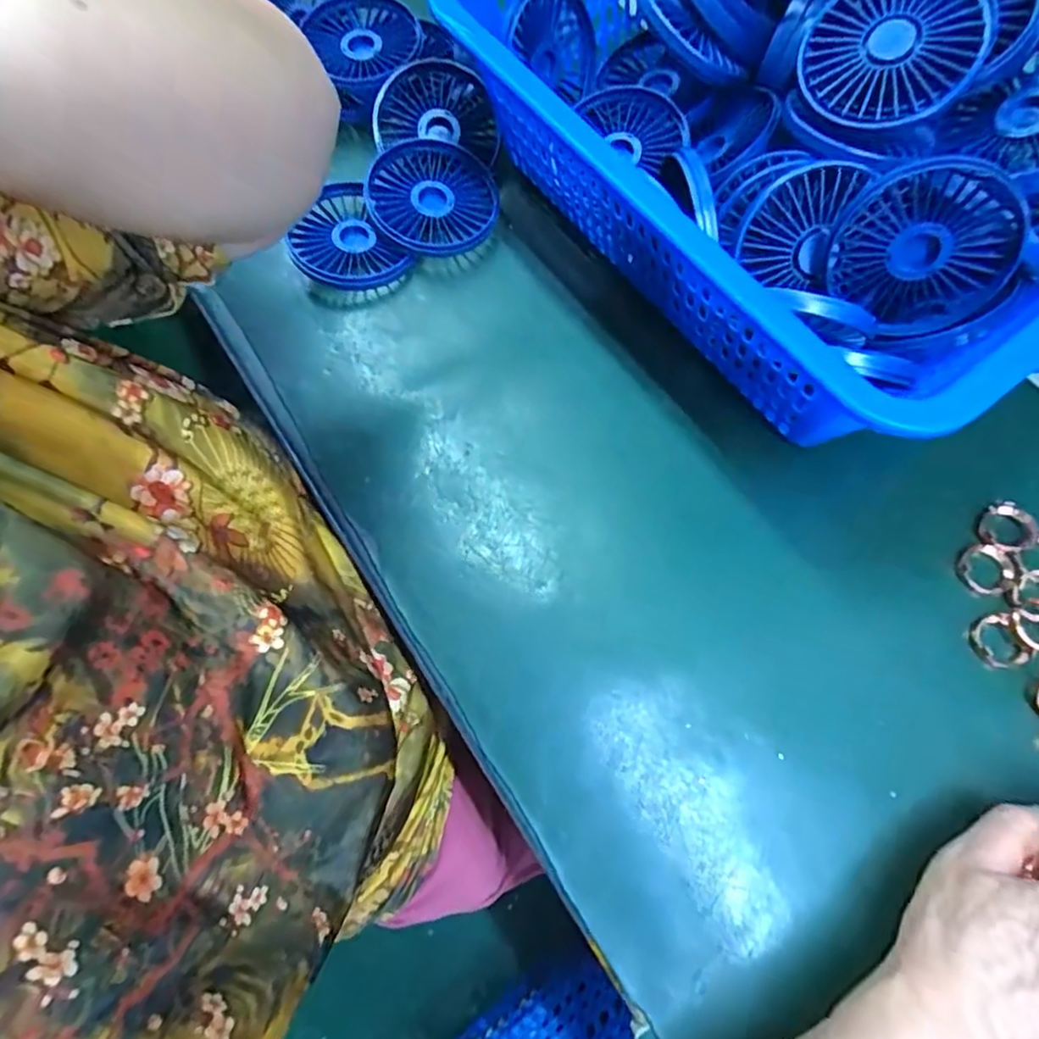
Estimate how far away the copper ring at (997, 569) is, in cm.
35.5
